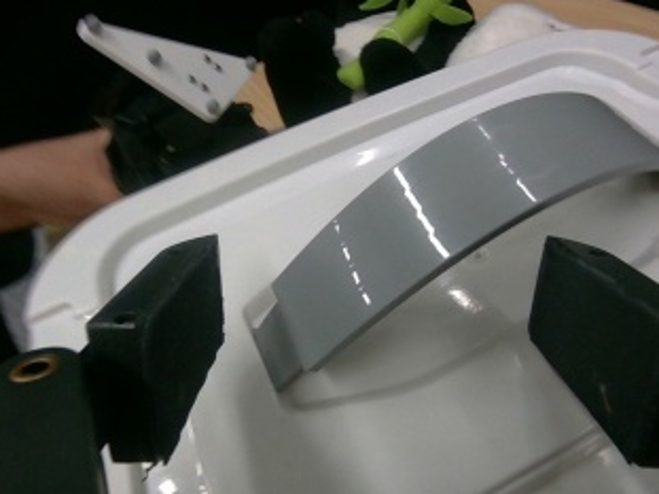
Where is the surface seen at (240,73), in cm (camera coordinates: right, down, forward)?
(-5.2, -10.2, 26.8)

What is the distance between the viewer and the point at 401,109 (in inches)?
7.02

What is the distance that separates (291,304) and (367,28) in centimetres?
24.9

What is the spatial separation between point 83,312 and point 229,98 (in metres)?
0.158

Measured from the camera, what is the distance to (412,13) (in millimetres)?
279

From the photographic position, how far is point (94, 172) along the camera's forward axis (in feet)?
0.931

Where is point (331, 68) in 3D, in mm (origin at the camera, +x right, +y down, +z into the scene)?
(1, -108, 278)

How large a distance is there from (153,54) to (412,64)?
13.8 centimetres

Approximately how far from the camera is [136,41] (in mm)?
225

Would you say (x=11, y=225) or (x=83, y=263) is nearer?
(x=83, y=263)

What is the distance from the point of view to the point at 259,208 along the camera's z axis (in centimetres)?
16.5

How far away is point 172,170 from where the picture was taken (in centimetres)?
26.8

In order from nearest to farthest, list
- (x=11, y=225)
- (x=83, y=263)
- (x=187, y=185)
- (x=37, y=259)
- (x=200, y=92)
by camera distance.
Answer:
1. (x=83, y=263)
2. (x=187, y=185)
3. (x=200, y=92)
4. (x=11, y=225)
5. (x=37, y=259)

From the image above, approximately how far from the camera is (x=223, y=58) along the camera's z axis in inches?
10.35

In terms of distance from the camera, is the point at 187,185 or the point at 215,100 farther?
the point at 215,100

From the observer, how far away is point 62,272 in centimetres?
14.9

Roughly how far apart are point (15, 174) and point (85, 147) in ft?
0.155
